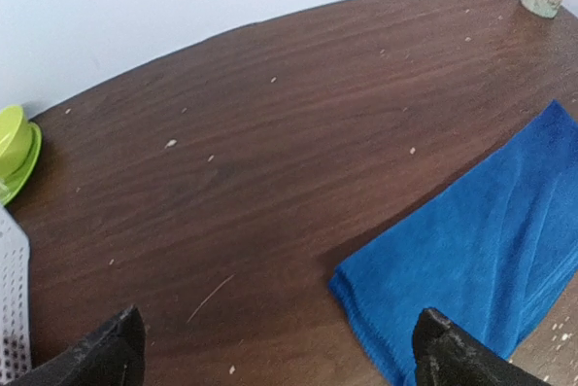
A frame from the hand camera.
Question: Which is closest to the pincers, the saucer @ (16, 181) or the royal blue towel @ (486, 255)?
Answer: The royal blue towel

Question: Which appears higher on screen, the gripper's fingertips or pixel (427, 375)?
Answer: The gripper's fingertips

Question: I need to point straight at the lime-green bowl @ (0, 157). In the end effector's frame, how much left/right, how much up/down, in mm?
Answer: Left 351 mm, then down 37 mm

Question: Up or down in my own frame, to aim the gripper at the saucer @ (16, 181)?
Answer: Down

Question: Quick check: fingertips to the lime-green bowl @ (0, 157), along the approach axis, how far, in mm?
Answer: ~221 mm

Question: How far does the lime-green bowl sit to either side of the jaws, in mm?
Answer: Left 351 mm

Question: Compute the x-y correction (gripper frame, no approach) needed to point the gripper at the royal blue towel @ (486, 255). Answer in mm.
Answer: Right 169 mm, then down 73 mm

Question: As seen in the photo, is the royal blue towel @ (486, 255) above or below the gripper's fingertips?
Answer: Above

